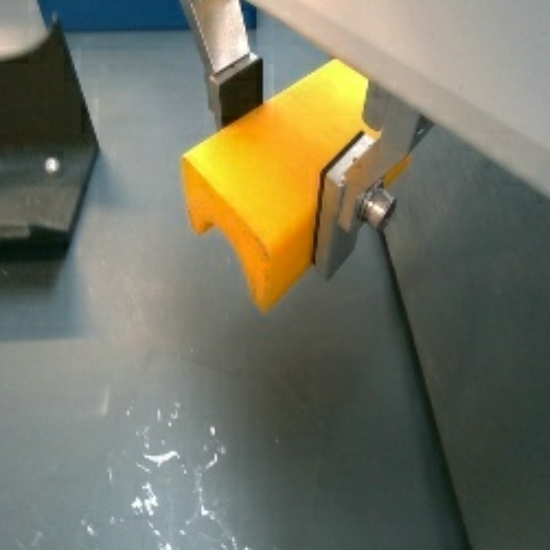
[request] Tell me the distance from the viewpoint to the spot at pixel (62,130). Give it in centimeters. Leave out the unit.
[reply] 24.9
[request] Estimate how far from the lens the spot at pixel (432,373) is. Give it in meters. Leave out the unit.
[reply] 0.170
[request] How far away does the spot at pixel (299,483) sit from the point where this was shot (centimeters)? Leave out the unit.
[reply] 15.6
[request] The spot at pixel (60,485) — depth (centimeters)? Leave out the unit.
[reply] 15.1
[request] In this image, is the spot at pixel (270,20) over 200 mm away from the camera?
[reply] yes
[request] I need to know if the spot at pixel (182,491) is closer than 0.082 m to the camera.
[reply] no
